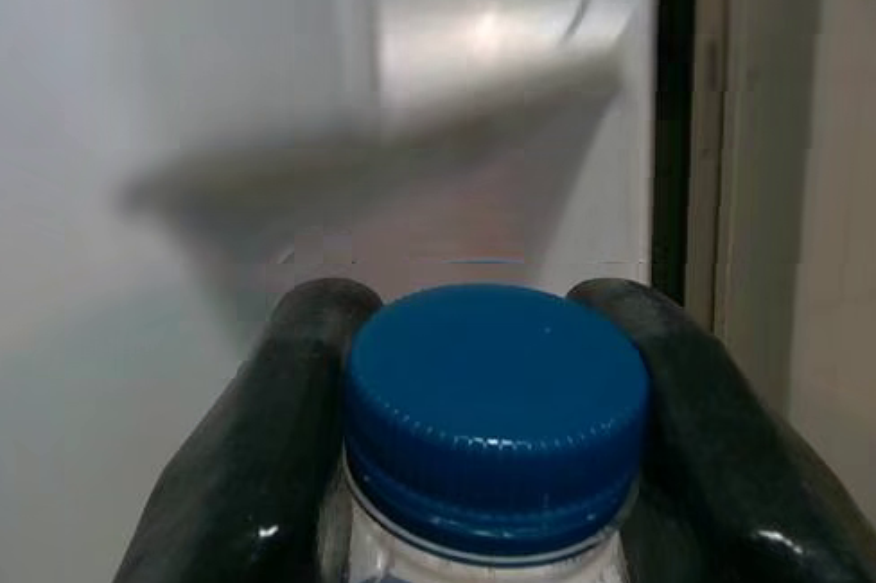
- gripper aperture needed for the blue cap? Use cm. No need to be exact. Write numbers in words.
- Three centimetres.
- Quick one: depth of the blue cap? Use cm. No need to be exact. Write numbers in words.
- Six centimetres.
